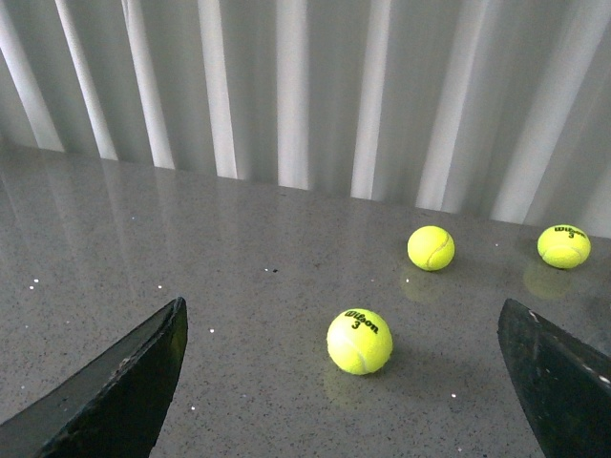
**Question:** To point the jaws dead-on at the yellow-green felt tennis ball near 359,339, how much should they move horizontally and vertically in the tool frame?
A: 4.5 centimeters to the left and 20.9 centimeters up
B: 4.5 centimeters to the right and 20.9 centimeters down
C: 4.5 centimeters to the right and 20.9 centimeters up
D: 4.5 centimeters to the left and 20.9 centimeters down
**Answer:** B: 4.5 centimeters to the right and 20.9 centimeters down

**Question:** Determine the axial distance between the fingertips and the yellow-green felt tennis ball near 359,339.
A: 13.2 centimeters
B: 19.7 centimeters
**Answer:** B: 19.7 centimeters

